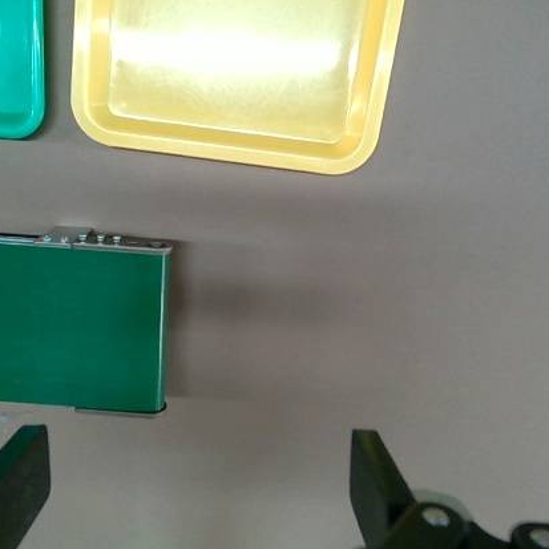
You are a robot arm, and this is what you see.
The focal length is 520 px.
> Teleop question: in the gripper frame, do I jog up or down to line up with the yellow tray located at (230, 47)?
up
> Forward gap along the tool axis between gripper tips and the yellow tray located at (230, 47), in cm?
31 cm
